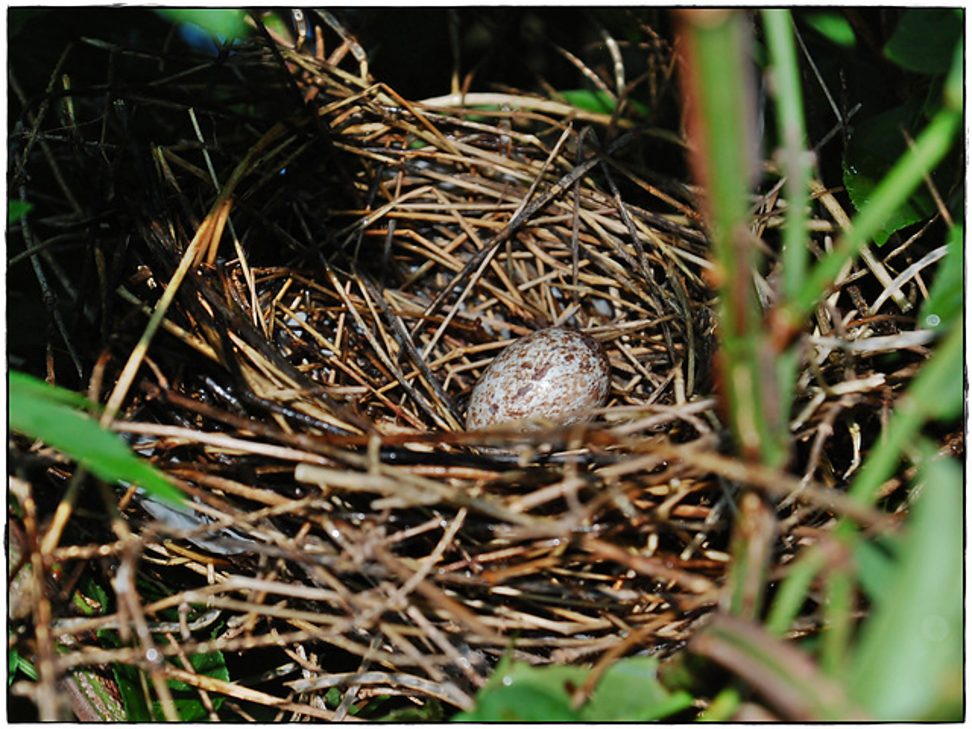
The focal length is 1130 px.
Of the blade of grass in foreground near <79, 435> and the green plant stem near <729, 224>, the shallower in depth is the green plant stem.
